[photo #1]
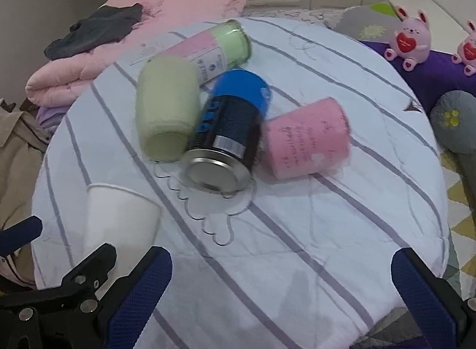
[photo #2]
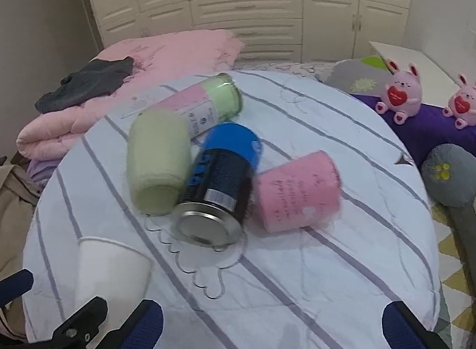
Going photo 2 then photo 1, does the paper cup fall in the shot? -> no
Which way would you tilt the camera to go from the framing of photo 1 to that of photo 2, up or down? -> up
